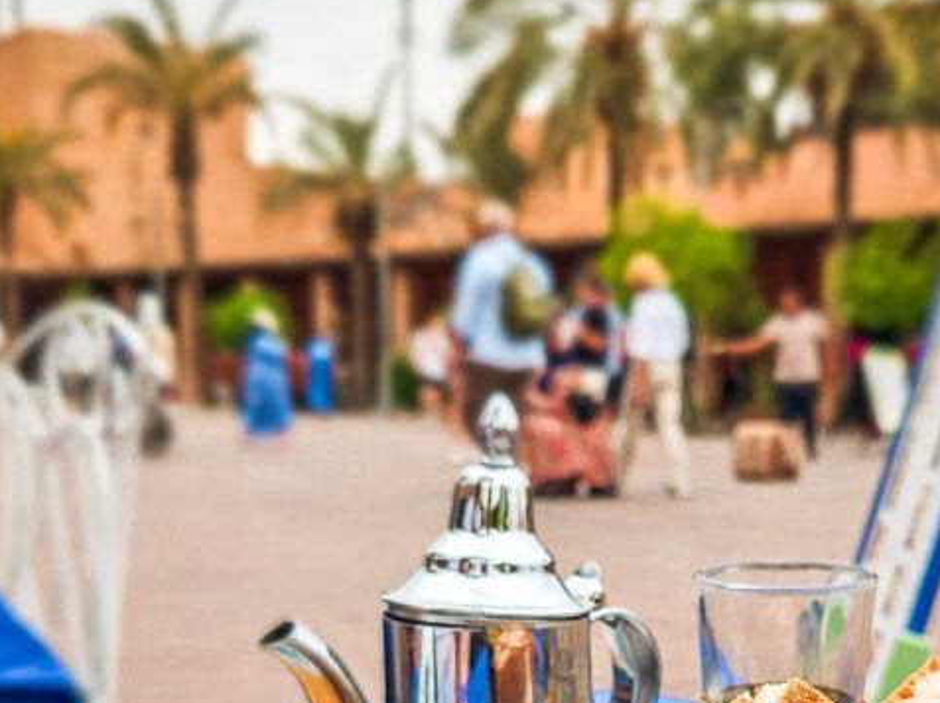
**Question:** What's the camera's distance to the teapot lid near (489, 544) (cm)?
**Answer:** 89.7 cm

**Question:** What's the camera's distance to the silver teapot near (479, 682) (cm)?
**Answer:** 86.6 cm

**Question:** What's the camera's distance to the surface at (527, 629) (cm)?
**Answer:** 86.8 cm

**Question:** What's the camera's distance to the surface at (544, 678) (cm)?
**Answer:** 87.8 cm

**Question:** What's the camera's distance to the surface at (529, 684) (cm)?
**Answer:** 87.4 cm

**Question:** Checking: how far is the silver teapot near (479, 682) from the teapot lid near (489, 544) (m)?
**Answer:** 0.056 m

